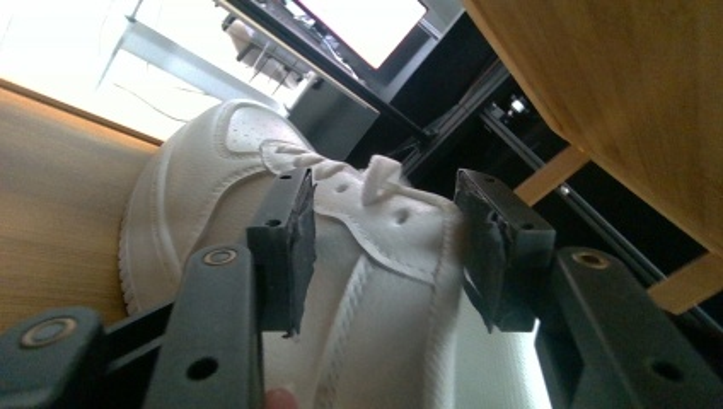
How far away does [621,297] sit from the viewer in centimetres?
6.3

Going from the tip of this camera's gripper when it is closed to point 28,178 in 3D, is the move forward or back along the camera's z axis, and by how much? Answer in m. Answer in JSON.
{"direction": "forward", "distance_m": 0.033}

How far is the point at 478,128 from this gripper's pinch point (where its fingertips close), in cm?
167.8

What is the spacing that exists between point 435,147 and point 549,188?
1.372 meters

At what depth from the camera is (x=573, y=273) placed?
0.070 m

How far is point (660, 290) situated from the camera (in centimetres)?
27.9

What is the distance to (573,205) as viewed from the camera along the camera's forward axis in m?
1.192

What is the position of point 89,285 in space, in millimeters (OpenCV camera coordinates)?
(-97, 29, 130)

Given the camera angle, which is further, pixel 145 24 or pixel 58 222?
pixel 145 24

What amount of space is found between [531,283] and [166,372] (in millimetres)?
71

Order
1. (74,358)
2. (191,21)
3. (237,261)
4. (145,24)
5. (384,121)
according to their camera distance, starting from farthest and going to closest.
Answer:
(384,121) → (191,21) → (145,24) → (237,261) → (74,358)

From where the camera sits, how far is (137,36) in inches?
56.47

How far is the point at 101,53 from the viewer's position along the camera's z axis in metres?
1.481

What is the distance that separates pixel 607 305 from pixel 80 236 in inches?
6.61

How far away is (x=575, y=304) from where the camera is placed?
0.064 meters

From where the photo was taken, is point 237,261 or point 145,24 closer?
point 237,261

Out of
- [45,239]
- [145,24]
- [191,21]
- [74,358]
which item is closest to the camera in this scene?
[74,358]

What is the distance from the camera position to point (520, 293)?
81 mm

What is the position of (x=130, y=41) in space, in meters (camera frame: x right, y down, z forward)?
(-0.909, -0.642, 1.442)

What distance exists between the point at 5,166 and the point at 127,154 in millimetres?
53

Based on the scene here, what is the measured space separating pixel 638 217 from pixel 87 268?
1330 mm

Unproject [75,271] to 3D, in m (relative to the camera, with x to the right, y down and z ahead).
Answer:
(-0.101, 0.024, 0.130)

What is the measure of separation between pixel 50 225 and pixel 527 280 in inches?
6.29

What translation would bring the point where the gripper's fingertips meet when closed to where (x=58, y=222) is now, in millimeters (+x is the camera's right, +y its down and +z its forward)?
(-118, 11, 30)

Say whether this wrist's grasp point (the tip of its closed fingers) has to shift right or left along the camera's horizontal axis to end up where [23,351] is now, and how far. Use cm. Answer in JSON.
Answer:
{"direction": "left", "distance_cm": 5.2}

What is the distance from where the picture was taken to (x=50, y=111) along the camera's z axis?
0.557ft
